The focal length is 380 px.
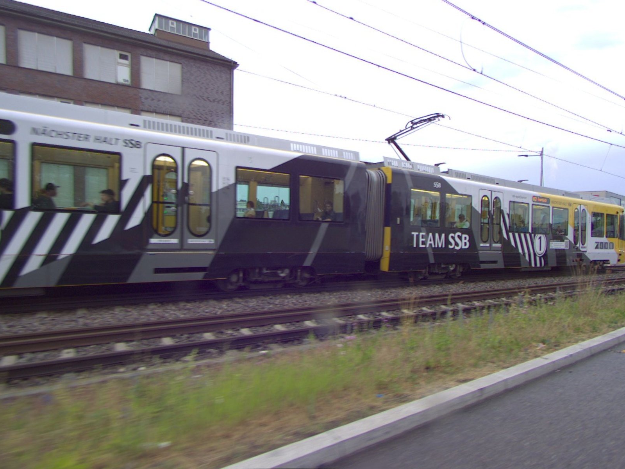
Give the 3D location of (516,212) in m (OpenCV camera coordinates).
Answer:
(10.25, -1.06, 19.84)

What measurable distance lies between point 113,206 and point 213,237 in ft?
6.83

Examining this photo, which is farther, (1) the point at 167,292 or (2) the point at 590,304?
(1) the point at 167,292

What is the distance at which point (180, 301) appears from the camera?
8344 mm

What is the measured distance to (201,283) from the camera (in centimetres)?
1041

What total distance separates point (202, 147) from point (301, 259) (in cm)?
353

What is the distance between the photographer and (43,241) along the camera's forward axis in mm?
6700

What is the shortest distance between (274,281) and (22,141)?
7.06m

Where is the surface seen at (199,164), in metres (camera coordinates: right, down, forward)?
(-3.07, -1.81, 10.28)

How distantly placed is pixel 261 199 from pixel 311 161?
1.95 meters

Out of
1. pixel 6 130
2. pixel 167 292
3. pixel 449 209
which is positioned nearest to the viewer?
pixel 6 130

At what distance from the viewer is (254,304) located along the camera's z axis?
27.2 feet

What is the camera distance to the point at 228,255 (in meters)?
8.61

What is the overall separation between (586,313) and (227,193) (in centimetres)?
740

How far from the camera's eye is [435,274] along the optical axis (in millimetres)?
13506

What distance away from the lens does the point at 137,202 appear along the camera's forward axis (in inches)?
298

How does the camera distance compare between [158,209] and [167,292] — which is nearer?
[167,292]

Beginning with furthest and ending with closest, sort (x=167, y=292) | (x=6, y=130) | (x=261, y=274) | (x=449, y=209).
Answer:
(x=449, y=209)
(x=261, y=274)
(x=167, y=292)
(x=6, y=130)

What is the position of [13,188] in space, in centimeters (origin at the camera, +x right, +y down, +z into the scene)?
(-518, -77, 644)

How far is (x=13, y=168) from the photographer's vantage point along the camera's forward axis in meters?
6.39

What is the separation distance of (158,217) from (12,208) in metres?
3.90

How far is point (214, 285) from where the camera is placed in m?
10.5

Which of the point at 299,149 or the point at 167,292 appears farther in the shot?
the point at 299,149
